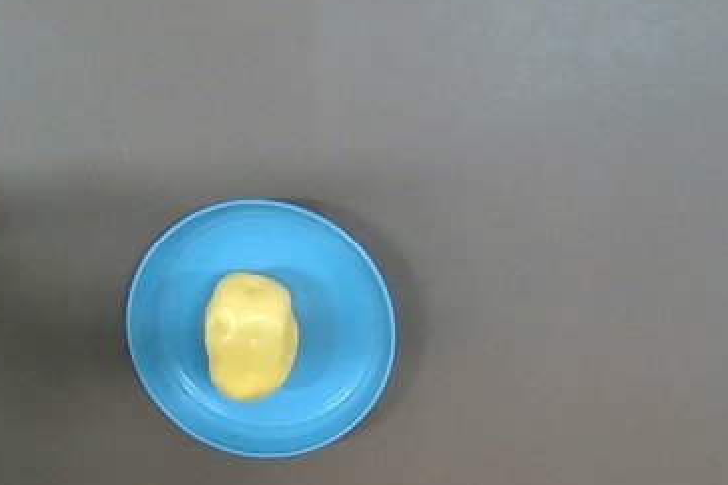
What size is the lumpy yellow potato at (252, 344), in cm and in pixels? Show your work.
Real span ~ 8.8 cm
Edge pixels: (252, 274), (252, 398)
Apparent span = 398 - 274 = 124 px
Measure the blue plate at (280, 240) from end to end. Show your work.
Real span ~ 19.7 cm
Edge pixels: (128, 328), (393, 328)
Apparent span = 393 - 128 = 265 px
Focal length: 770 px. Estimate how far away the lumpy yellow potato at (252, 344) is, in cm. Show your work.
Distance from the camera = focal length * real span / apparent span = 770 * 8.8 / 124 = 54.6 cm
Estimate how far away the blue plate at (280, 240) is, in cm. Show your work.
Distance from the camera = focal length * real span / apparent span = 770 * 19.7 / 265 = 57.2 cm
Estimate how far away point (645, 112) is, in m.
0.543
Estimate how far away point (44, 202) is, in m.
0.569
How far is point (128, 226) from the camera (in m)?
0.572
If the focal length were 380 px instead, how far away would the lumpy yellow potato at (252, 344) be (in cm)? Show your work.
Distance from the camera = focal length * real span / apparent span = 380 * 8.8 / 124 = 27.0 cm
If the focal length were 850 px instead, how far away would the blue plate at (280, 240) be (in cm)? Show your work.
Distance from the camera = focal length * real span / apparent span = 850 * 19.7 / 265 = 63.2 cm
